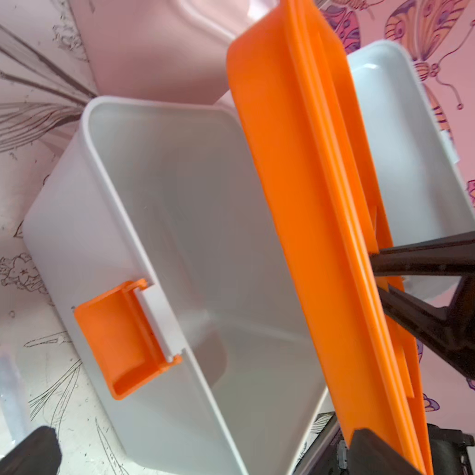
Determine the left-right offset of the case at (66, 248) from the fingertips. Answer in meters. left by 0.086 m
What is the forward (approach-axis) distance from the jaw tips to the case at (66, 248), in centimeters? 11.2 cm
